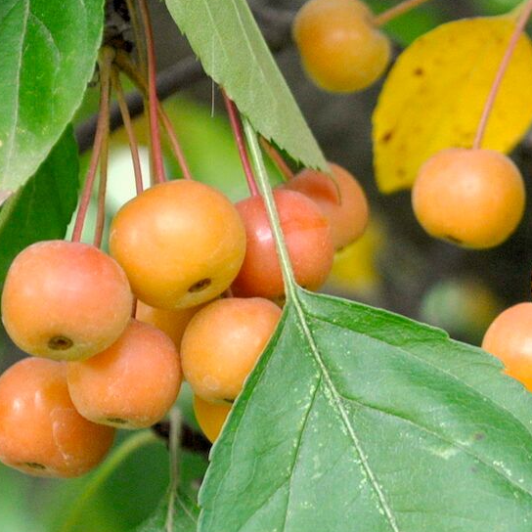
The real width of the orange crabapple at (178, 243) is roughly 0.6 inches.
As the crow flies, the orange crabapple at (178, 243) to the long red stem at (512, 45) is 3.2 inches.
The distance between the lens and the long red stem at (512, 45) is 11.3 inches.
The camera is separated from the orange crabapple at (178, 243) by 8.9 inches.
